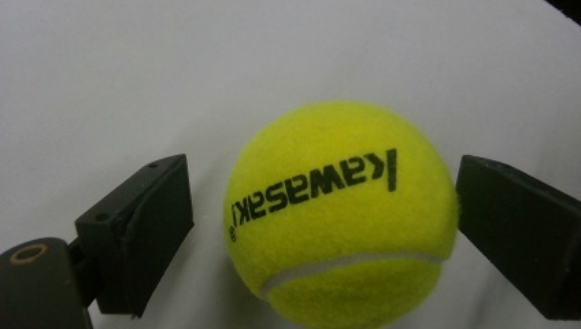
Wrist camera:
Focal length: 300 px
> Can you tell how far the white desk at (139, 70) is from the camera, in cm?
12.2 centimeters.
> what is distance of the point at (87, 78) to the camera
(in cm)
11.6 centimeters.
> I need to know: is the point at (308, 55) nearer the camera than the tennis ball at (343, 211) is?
No.
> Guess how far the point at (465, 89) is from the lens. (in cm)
16.8 centimeters.
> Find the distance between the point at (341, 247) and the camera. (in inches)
2.1 inches.
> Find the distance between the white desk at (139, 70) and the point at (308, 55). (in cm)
7.7 centimeters.
